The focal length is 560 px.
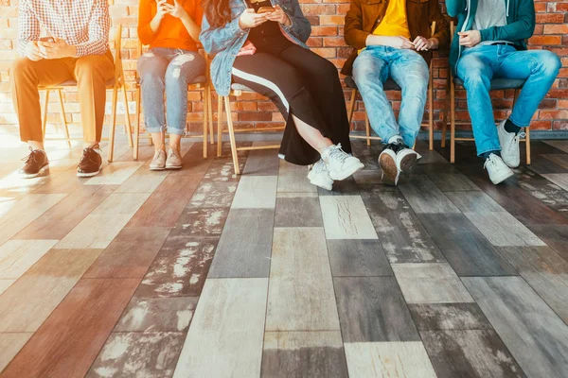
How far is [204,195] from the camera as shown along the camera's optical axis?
8.71 ft

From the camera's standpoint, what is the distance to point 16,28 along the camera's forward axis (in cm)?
379

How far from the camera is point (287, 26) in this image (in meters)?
2.96

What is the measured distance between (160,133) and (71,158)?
659mm

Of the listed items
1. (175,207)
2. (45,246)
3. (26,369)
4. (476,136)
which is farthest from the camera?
(476,136)

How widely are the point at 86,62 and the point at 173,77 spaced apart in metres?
0.48

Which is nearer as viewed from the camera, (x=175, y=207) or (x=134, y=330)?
(x=134, y=330)

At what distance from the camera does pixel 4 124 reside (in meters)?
3.98

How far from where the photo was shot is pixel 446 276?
1749 millimetres

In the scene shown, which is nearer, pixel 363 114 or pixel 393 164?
pixel 393 164

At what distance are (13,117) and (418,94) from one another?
2839mm

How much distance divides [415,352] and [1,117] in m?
3.63

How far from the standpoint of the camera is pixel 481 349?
134 centimetres

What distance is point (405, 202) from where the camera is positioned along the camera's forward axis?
2.52 m

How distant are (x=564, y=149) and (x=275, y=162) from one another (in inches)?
74.8

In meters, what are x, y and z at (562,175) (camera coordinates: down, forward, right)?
(-0.07, 2.99, 1.50)

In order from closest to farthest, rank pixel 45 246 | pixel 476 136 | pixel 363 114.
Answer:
pixel 45 246 < pixel 476 136 < pixel 363 114

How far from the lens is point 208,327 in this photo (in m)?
1.45

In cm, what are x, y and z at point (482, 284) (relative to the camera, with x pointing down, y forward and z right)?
(29, 169, 60)

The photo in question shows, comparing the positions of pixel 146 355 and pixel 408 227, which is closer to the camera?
pixel 146 355

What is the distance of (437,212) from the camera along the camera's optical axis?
2.38 meters

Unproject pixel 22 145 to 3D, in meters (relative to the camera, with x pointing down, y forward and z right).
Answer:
(-0.30, 3.77, -1.77)

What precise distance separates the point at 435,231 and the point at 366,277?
529 millimetres
